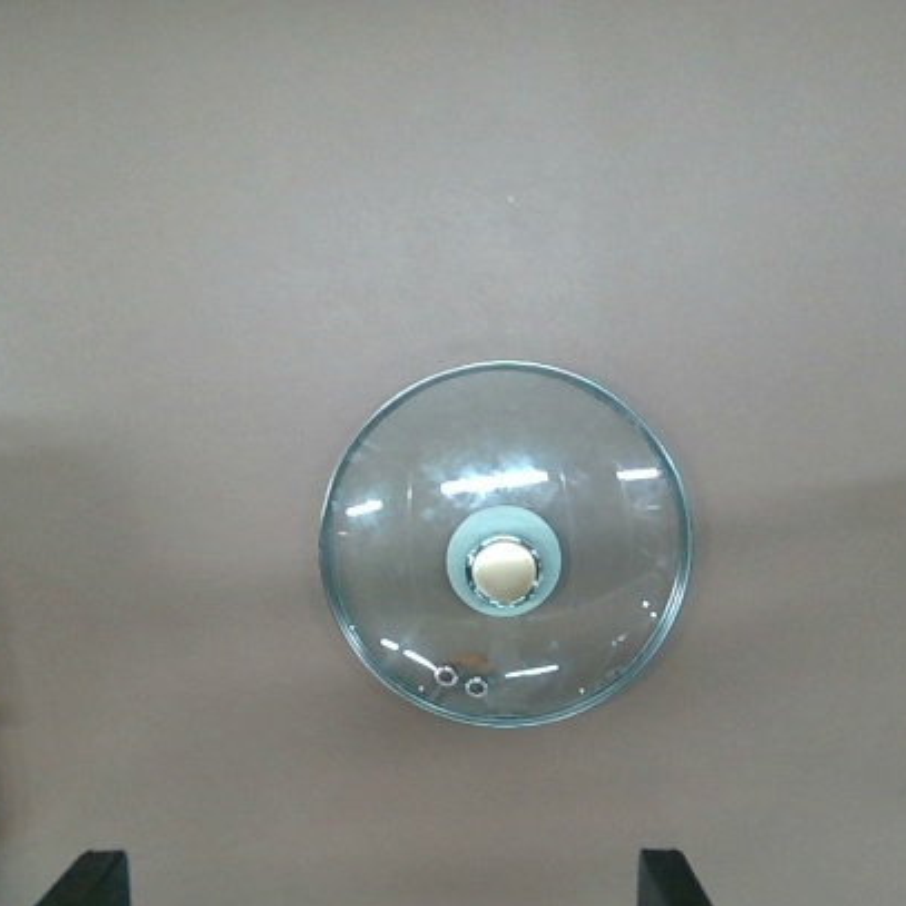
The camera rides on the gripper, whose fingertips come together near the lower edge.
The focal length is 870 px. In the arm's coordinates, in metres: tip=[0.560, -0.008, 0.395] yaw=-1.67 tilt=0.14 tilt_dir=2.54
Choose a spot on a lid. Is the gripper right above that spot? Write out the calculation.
Lid: at (506, 524)
Where the gripper would land: (466, 512)
Offset right in the image ≈ 0.026 m
Offset up in the image ≈ -0.004 m
Image right, in the arm's axes = (cos(yaw), sin(yaw)) = (cos(-1.67), sin(-1.67)) = (-0.099, -0.995)
Image up, in the arm's axes = (-sin(yaw), cos(yaw)) = (0.995, -0.099)
Move = offset right × image right + offset up × image up = 0.026 × (-0.099, -0.995) + (-0.004) × (0.995, -0.099) = (-0.007, -0.025) m
Goal = tip + move = (0.560, -0.008) + (-0.007, -0.025) = (0.553, -0.033) m
Length of the move = √((-0.007)² + (-0.025)²) = 0.026 m
Lined up (within 0.02 m)? 0.026 ≥ 0.02, so no
